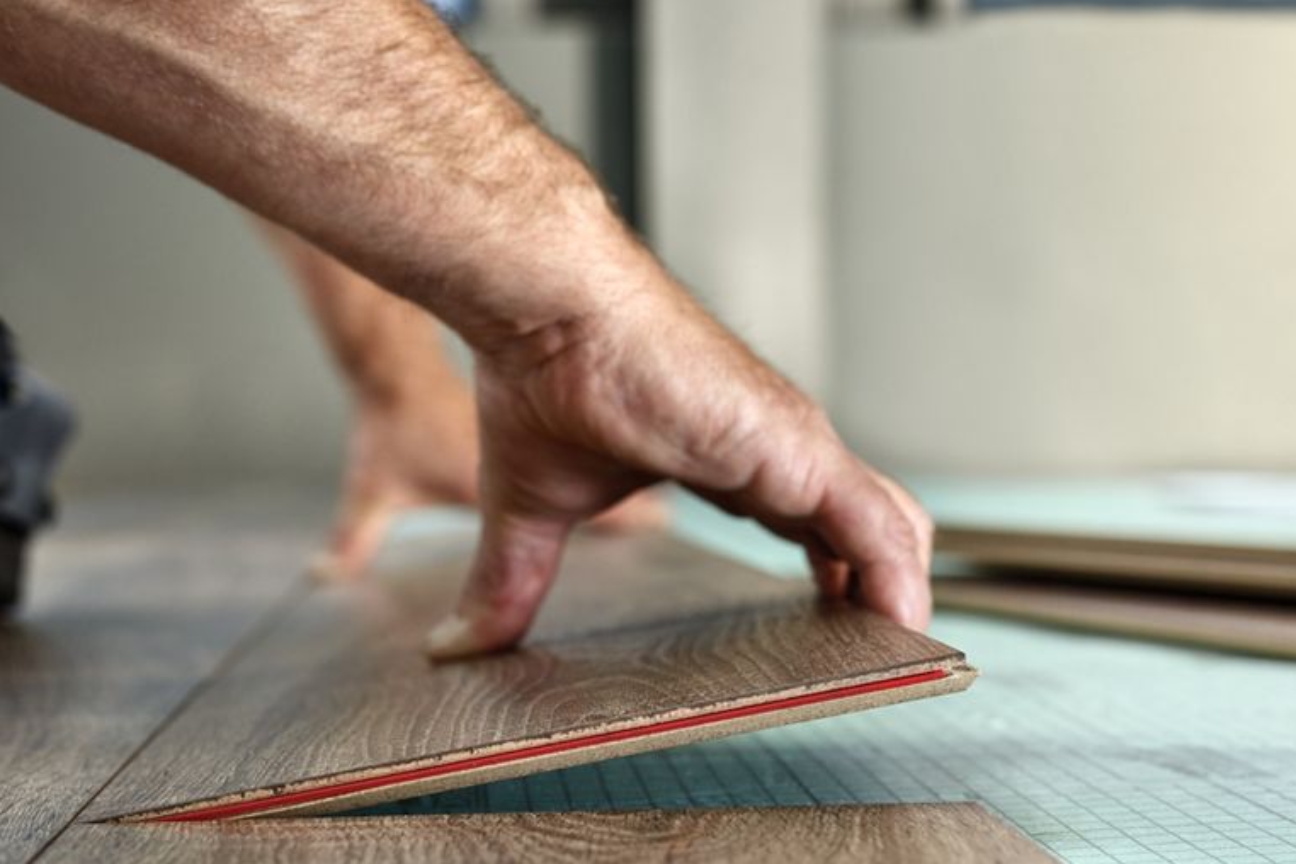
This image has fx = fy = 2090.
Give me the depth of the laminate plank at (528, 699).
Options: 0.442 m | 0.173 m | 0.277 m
0.442 m

